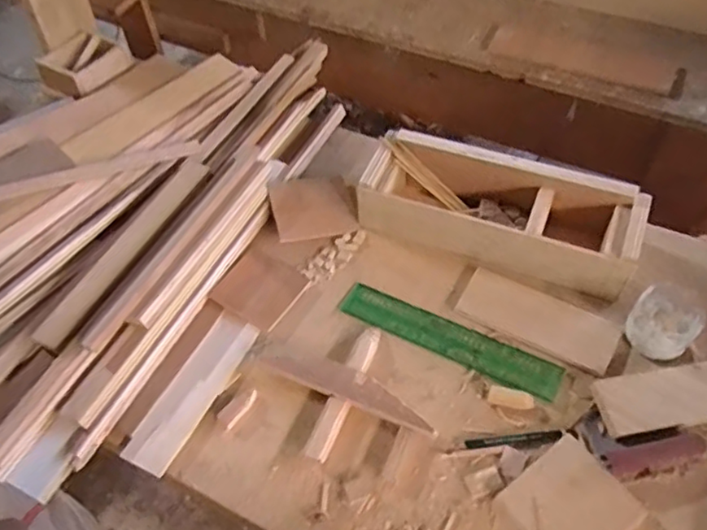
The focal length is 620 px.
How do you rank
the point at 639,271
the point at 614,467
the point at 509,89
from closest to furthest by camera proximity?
the point at 614,467, the point at 639,271, the point at 509,89

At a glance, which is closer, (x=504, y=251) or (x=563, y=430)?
(x=563, y=430)

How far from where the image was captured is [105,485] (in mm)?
1350

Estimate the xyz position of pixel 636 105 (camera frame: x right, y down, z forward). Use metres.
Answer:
(0.419, -0.237, 0.920)

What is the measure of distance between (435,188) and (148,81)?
43.4cm

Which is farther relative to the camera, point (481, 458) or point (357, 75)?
point (357, 75)

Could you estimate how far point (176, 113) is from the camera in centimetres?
84.7

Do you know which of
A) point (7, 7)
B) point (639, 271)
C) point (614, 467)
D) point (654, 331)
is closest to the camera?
point (614, 467)

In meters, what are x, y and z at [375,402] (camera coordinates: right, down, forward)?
(0.022, 0.140, 0.631)

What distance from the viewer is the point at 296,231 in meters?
0.761

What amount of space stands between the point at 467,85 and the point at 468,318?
1.870 ft

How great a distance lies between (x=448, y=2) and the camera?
1.051 metres

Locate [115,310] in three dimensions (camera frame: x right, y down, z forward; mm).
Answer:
(-249, 48, 648)

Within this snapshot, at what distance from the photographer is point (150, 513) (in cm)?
133.1

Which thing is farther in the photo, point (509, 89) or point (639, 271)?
point (509, 89)

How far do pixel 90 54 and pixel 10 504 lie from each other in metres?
0.887

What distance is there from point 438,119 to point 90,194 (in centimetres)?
66.5

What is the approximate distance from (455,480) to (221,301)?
31.9 centimetres

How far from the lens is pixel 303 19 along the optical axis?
107.8 cm

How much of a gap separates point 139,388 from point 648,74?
0.847m

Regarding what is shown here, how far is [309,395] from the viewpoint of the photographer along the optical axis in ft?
2.153

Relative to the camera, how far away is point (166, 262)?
678 millimetres

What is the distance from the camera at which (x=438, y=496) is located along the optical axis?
595 mm
